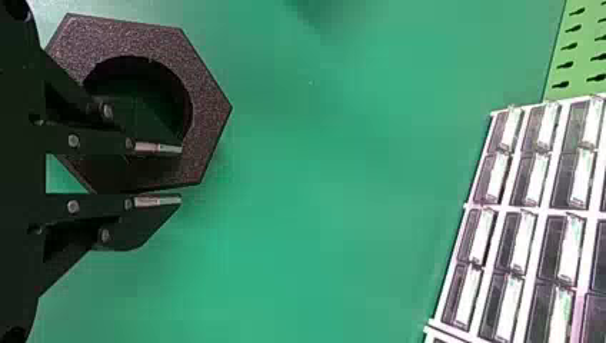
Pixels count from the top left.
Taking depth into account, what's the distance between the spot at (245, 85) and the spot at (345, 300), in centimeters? I get 21.9 centimeters.
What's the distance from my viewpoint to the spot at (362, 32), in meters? The depth is 0.313 meters.
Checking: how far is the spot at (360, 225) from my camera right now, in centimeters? The camera is 31.1 centimeters from the spot at (360, 225).
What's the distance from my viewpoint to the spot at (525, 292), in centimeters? About 32.1 centimeters from the camera.
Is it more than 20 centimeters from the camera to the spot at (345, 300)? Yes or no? Yes.
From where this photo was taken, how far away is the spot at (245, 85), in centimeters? It's 23.8 centimeters away.
